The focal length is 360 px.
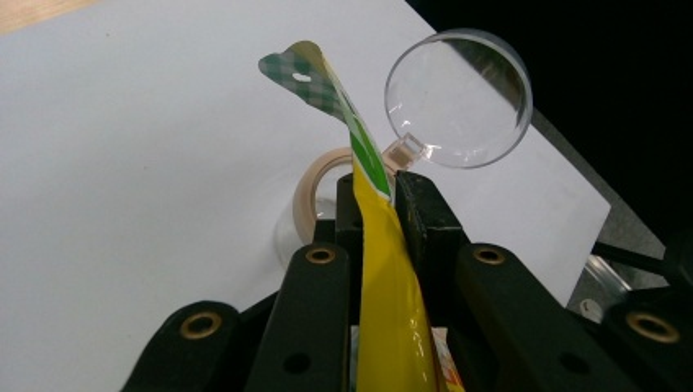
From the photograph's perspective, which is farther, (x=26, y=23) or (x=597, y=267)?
(x=597, y=267)

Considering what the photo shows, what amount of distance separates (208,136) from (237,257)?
4.13 inches

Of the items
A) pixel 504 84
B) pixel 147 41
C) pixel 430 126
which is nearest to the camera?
pixel 504 84

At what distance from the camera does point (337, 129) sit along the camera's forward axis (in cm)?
34.0

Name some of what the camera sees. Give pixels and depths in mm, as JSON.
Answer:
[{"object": "tape roll", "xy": [311, 191], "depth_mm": 207}]

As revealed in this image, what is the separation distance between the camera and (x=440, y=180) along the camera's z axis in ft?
1.17

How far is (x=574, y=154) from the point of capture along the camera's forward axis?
3.506 ft

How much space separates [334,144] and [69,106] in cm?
21.0

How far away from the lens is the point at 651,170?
0.97 metres

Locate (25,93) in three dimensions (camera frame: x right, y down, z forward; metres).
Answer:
(-0.235, -0.075, 0.258)

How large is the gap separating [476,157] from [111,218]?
24.8 centimetres

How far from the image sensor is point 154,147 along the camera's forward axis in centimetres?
27.6

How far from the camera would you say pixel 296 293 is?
64 millimetres

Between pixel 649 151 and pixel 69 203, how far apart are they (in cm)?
118.6

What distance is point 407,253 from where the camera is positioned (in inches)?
3.43

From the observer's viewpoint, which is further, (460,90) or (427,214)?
(460,90)

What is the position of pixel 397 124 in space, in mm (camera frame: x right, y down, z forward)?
(33, -43, 217)

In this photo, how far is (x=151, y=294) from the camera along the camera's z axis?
0.24m
